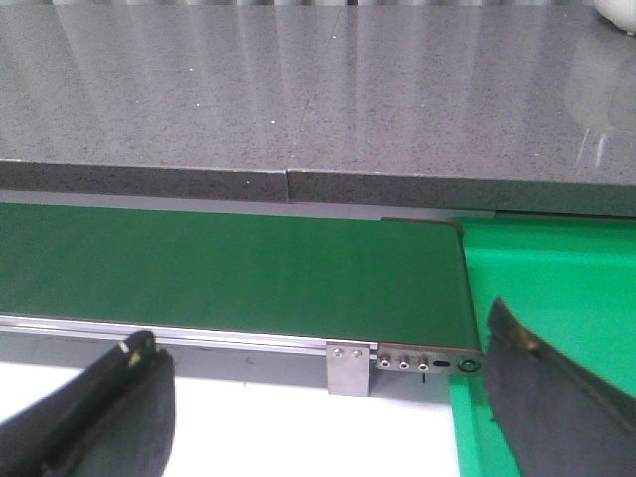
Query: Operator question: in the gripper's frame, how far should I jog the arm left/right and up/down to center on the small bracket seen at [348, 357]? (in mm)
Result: right 21, down 158
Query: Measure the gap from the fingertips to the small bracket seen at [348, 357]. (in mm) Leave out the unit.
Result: 276
